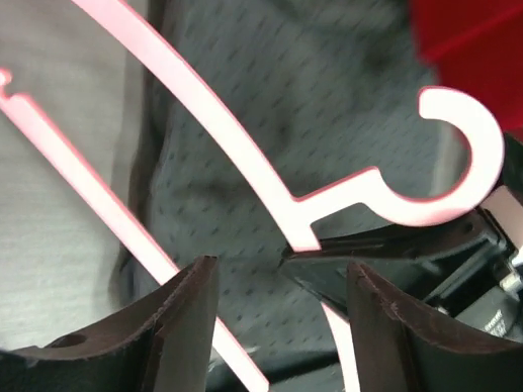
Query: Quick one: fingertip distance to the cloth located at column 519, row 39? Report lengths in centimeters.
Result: It's 27.3 cm.
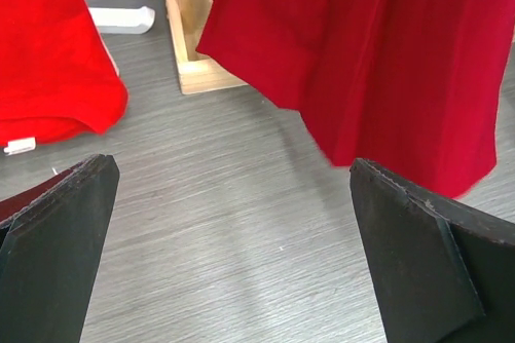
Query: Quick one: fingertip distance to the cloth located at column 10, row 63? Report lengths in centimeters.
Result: It's 27.3 cm.
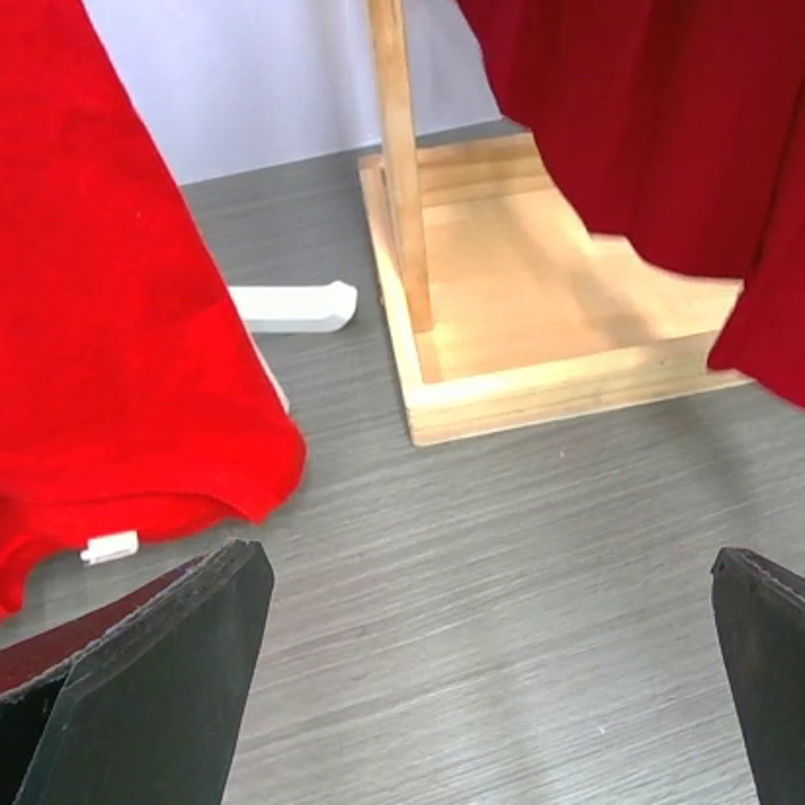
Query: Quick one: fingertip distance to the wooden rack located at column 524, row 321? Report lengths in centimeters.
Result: It's 44.9 cm.
